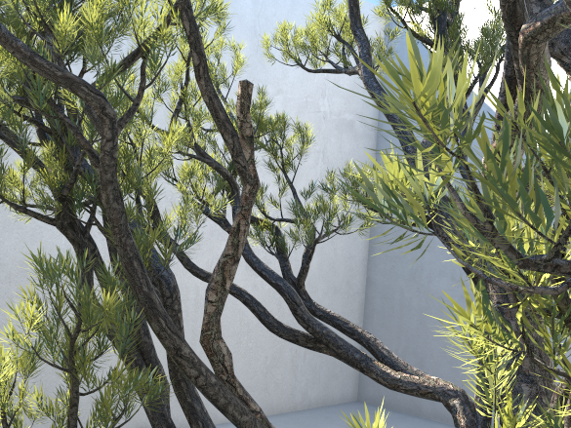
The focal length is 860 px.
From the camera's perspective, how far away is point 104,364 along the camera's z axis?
4.48m

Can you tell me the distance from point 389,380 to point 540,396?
1.06 ft

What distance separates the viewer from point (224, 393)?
3.51 ft

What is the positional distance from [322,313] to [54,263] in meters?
1.10

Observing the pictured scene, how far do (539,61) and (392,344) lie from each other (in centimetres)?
471

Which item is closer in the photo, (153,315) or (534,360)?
(534,360)

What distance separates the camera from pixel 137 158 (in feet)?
4.91

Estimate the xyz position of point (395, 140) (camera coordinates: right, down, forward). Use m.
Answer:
(0.75, -0.50, 5.94)

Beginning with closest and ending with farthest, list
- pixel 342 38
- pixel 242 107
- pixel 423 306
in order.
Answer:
pixel 242 107, pixel 342 38, pixel 423 306

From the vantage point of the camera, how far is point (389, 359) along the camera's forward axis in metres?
1.94

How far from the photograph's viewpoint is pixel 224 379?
3.57 ft

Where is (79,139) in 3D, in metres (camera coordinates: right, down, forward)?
(-0.23, -0.08, 0.97)

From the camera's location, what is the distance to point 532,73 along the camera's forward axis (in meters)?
1.34

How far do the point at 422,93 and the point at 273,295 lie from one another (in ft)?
16.9

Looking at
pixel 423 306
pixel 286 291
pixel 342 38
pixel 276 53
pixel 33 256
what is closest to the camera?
pixel 33 256

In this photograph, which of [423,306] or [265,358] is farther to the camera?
[423,306]

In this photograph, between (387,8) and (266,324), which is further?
(387,8)

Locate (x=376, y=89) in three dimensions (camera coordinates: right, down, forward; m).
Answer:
(0.21, -0.28, 1.97)

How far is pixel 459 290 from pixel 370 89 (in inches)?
148

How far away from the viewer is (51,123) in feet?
4.44

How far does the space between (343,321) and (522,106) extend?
1.68 m

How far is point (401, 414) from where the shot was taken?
5.71 metres

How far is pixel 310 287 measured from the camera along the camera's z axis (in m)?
5.63
